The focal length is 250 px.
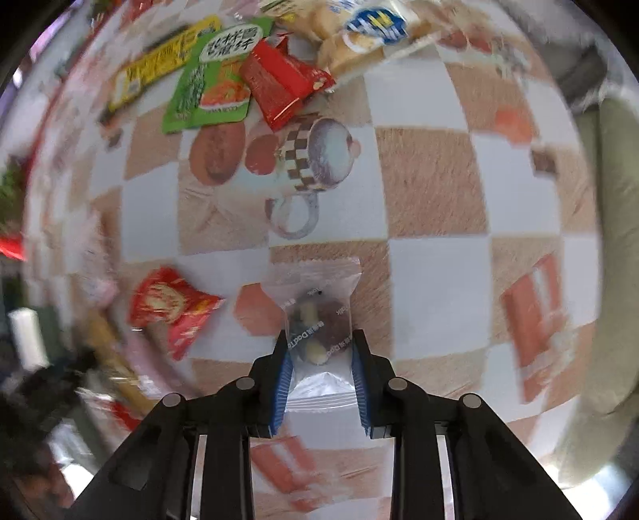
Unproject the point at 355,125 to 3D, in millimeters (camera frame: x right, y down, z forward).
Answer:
(19, -86, 126)

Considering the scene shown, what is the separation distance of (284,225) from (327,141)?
54 mm

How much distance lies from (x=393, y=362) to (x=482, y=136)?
0.508ft

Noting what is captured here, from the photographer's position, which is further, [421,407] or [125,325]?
[125,325]

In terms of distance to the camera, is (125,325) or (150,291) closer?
(150,291)

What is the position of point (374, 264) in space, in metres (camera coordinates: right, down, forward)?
(0.028, -0.004, 0.130)

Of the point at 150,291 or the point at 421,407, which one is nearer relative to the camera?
the point at 421,407

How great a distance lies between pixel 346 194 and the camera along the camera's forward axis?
0.130 m

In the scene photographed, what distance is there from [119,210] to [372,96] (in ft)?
0.679

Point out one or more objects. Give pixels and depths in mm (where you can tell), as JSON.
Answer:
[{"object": "red packet", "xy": [172, 308], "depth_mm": 116}, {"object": "green packet", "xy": [215, 83], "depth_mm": 124}, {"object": "red pack", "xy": [279, 83], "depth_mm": 107}, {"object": "yellow packet", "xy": [159, 64]}, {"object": "small clear sachet", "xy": [315, 315]}]

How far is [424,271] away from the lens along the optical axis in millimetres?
129

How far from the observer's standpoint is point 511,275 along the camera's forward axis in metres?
0.122

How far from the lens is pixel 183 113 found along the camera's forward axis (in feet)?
0.426

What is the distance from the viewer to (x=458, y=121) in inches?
4.74

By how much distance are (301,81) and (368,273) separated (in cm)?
11.2

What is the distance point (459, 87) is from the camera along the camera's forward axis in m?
0.116

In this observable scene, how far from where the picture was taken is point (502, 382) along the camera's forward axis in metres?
0.125

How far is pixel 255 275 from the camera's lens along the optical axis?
13.7 centimetres
